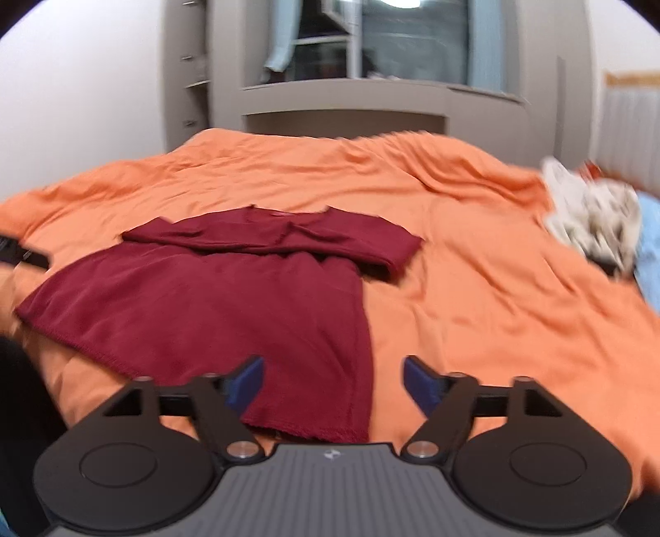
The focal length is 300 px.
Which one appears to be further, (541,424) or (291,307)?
(291,307)

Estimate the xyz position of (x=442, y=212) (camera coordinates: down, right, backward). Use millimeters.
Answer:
(-155, 227, -603)

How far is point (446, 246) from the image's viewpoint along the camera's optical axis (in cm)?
49.9

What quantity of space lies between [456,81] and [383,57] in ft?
2.18

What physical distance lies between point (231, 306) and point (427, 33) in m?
2.86

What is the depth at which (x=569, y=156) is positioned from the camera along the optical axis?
1391 millimetres

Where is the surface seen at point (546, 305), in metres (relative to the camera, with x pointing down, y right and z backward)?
(0.025, 0.286, -0.341)

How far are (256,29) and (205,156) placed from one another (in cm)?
140.5

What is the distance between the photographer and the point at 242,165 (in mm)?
1131

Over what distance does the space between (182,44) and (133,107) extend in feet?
2.28

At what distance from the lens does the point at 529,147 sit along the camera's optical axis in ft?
4.84

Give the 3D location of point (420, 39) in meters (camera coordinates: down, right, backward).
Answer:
(-2.125, 0.739, -1.912)

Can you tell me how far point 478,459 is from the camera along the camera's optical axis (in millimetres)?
50

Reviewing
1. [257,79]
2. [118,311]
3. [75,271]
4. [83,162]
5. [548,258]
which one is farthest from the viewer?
[257,79]

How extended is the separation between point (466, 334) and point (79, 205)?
1.05 meters

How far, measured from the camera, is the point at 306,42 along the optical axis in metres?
2.01

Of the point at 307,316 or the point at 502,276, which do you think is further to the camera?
the point at 502,276

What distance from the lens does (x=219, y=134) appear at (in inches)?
52.49

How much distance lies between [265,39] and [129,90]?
1124 millimetres

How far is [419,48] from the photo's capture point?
6.453 feet

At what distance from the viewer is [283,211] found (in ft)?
2.16

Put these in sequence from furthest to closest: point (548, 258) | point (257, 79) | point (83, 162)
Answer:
point (257, 79) > point (83, 162) > point (548, 258)

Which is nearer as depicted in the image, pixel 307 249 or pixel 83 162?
pixel 307 249
